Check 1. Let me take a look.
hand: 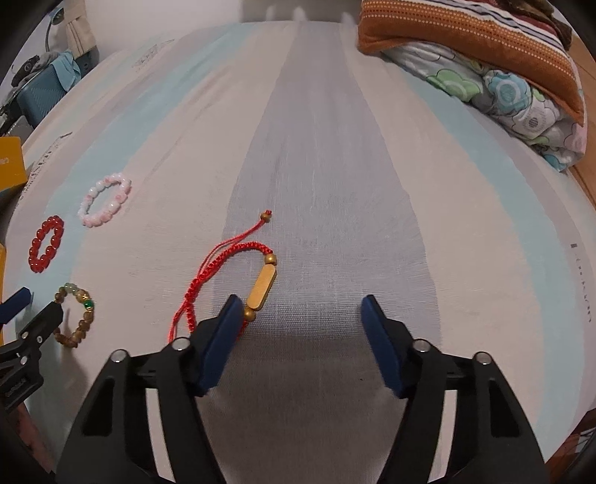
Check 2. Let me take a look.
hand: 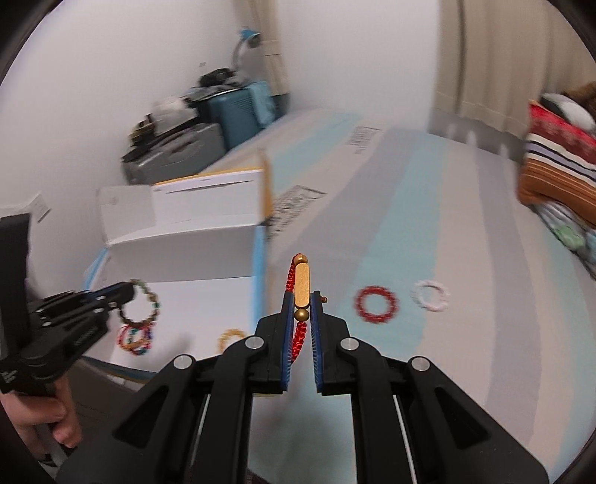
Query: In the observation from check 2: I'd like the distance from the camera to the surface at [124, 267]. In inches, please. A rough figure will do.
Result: 15 in
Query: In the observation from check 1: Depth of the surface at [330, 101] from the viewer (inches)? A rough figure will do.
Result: 11 in
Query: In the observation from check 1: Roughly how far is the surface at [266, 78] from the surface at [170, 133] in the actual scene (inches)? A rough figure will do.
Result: 8 in
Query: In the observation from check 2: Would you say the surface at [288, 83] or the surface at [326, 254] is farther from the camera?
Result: the surface at [288, 83]
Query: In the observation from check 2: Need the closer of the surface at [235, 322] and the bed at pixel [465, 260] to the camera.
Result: the surface at [235, 322]
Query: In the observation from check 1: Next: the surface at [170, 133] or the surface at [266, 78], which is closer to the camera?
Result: the surface at [170, 133]
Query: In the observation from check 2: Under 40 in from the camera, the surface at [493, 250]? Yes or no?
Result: yes
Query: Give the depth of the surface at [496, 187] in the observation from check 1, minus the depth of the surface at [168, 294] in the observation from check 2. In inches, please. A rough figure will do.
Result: -7 in
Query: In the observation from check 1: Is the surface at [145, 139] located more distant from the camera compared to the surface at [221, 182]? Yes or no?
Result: yes
